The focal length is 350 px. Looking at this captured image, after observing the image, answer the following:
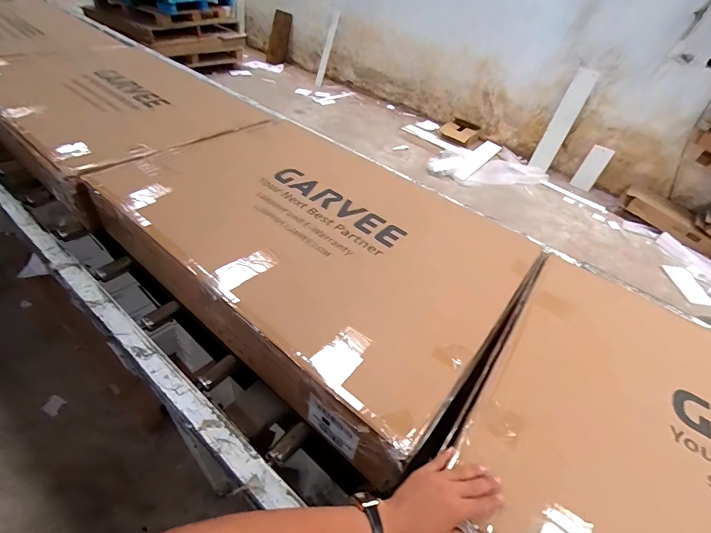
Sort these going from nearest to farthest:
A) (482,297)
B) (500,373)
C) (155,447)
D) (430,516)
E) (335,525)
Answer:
(335,525) → (430,516) → (500,373) → (482,297) → (155,447)

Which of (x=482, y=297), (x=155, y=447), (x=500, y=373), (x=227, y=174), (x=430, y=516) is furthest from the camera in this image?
(x=155, y=447)

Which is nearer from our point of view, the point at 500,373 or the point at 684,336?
the point at 500,373

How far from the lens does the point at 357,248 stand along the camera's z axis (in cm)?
74.1

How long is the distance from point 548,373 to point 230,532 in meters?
0.514

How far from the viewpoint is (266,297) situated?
2.121 feet

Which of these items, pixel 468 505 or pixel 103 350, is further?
pixel 103 350

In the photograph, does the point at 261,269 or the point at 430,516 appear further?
the point at 261,269

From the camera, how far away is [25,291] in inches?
55.08

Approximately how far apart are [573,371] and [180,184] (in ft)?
3.317

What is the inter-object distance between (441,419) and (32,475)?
4.818ft

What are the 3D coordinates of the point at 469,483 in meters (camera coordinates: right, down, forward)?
(0.139, 0.264, 0.427)

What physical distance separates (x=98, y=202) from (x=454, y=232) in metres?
0.778

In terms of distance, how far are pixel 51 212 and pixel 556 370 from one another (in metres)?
1.798

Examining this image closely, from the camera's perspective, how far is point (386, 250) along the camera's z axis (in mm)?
753

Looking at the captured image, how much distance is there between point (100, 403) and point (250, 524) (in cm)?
131.6

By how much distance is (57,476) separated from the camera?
1.181m

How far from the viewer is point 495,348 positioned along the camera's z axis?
61.2 cm

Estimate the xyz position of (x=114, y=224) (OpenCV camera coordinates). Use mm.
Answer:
(-523, -92, 760)

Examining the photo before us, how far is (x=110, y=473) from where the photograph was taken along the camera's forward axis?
1208 millimetres

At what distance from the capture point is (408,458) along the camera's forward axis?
464mm

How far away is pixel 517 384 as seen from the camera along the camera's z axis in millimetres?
556

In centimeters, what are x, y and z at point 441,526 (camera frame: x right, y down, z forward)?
(9.3, 28.2, 37.9)
